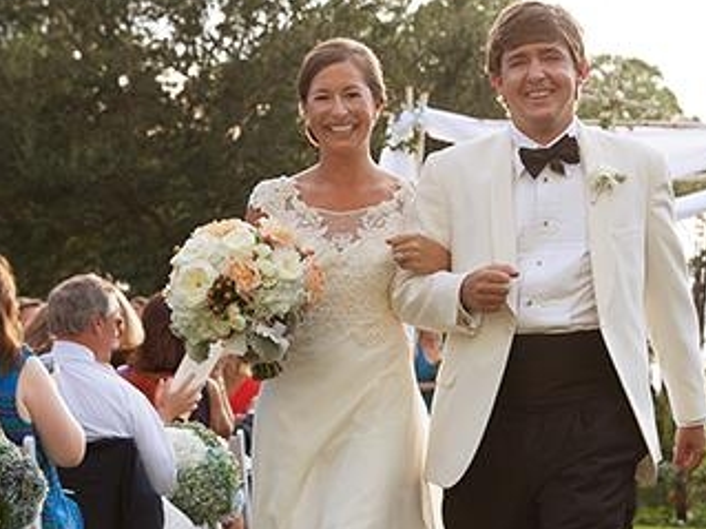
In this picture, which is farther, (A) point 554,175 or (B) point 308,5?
(B) point 308,5

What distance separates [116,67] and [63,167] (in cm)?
199

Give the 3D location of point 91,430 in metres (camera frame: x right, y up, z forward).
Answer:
(-1.13, -0.72, 8.13)

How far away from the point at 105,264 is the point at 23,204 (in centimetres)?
166

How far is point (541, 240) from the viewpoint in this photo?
17.7ft

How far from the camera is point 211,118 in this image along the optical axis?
30.5m

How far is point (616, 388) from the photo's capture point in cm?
536

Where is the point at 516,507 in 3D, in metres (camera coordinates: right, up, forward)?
(0.48, -0.71, 5.42)

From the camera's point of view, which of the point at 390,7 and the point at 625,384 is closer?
the point at 625,384

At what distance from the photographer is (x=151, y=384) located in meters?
9.66

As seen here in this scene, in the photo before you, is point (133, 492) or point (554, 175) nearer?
point (554, 175)

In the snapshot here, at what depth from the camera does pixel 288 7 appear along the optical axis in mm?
31016

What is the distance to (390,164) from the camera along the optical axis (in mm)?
14154

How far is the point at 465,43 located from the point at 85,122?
6421mm

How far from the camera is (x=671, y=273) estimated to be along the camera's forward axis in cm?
544

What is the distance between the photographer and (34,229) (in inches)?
1230

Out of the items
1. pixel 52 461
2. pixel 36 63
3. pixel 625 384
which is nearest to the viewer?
pixel 625 384

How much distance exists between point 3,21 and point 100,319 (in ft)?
80.0

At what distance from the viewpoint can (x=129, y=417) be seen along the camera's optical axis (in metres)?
8.17

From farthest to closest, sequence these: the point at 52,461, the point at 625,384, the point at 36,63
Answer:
the point at 36,63
the point at 52,461
the point at 625,384

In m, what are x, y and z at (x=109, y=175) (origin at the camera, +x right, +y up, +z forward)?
(-3.88, 1.41, 30.08)

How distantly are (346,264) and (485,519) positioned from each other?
96cm

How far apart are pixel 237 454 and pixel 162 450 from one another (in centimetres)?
235
